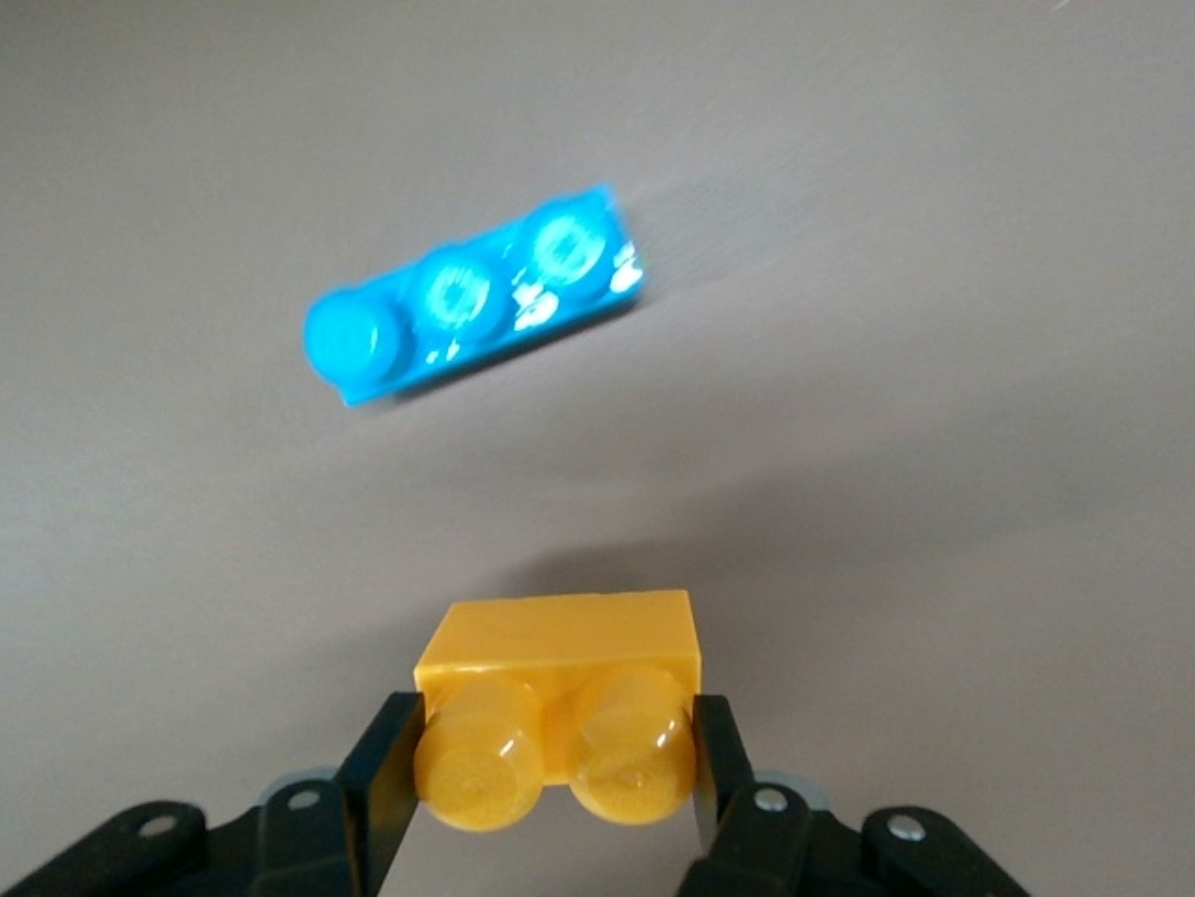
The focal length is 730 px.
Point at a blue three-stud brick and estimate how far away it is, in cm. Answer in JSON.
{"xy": [488, 298], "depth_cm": 19.6}
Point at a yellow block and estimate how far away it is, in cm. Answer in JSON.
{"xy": [553, 690], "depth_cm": 15.3}
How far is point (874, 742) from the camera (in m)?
0.267
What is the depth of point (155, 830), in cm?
10.2
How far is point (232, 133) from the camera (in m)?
0.240
